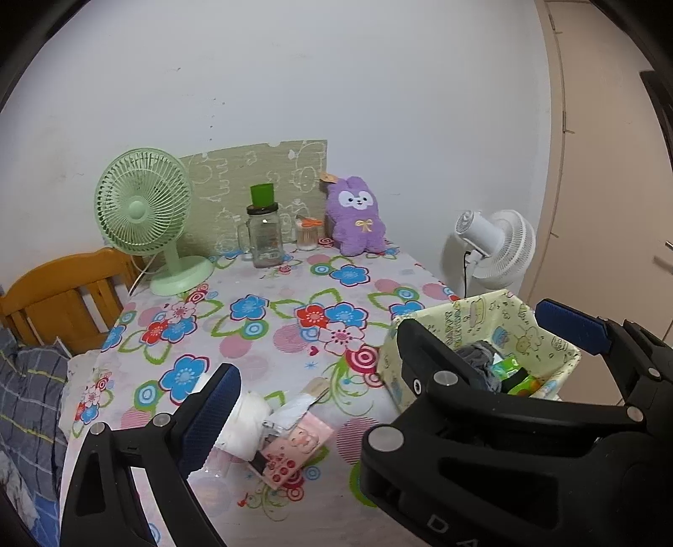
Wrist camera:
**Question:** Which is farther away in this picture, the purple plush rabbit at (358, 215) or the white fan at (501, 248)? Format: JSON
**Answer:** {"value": "white fan"}

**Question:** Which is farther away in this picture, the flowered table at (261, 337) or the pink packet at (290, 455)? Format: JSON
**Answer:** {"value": "flowered table"}

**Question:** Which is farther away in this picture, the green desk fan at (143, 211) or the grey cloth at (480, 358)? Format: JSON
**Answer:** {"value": "green desk fan"}

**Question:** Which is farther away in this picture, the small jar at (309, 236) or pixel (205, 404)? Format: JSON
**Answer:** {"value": "small jar at (309, 236)"}

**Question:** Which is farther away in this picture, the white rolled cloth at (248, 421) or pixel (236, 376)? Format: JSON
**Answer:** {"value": "white rolled cloth at (248, 421)"}

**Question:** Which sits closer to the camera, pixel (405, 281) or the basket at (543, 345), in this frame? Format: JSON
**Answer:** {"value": "basket at (543, 345)"}

